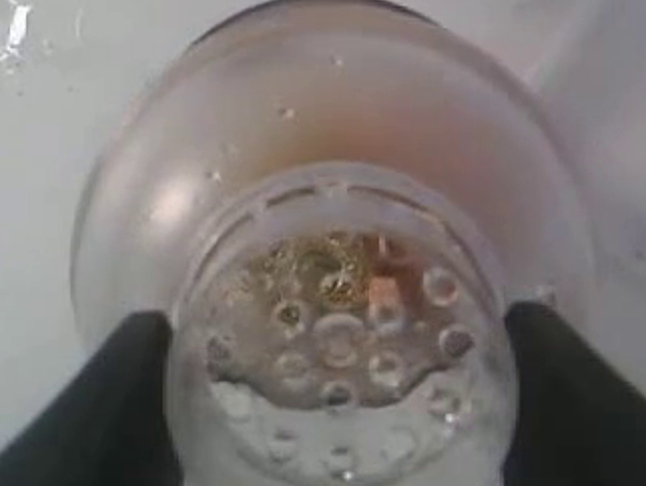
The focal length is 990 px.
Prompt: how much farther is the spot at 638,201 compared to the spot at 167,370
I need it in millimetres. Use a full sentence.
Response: Subtracting the depth of the spot at 167,370 from that of the spot at 638,201 gives 235 mm.

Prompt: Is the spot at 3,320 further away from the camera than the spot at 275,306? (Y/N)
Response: Y.

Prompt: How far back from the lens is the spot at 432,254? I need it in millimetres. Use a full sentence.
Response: The z-distance from the camera to the spot at 432,254 is 105 mm.

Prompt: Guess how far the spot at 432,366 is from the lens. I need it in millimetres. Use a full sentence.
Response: From the lens, the spot at 432,366 is about 104 mm away.

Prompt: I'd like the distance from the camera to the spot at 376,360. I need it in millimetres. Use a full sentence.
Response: Measured from the camera, the spot at 376,360 is 103 mm away.

